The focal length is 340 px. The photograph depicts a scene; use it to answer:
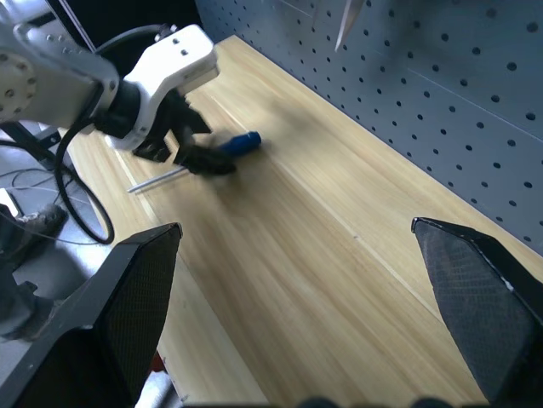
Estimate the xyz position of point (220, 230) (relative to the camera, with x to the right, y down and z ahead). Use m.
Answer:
(-0.052, 0.027, 0.348)

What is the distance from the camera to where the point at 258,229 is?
1.117ft

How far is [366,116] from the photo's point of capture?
0.37 metres

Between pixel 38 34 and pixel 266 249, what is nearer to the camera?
pixel 38 34

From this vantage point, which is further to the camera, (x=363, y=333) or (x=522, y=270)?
(x=363, y=333)

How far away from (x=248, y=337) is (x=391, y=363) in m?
0.12

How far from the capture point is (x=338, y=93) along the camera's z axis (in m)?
0.39

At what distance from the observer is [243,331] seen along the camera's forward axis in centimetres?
28.9

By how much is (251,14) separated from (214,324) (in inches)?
16.07

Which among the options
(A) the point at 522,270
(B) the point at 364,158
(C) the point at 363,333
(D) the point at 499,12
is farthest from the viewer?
(B) the point at 364,158

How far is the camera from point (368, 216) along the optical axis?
1.071 ft

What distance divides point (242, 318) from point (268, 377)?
0.05 metres

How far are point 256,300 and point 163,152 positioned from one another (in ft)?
0.57

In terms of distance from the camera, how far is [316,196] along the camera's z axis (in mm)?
350

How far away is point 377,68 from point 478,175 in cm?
13.0

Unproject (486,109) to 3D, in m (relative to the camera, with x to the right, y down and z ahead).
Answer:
(0.155, -0.068, 0.242)

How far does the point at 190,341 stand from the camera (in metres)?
0.29

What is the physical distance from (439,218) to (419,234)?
236mm

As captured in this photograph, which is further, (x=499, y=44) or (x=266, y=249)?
(x=266, y=249)

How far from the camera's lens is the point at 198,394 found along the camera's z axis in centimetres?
26.5

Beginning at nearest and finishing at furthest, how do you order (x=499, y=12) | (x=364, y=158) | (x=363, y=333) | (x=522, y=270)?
(x=522, y=270) < (x=499, y=12) < (x=363, y=333) < (x=364, y=158)

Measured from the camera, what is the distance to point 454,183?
31.3 centimetres

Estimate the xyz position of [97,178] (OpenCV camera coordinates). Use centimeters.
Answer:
(-21.8, -3.2, 41.7)
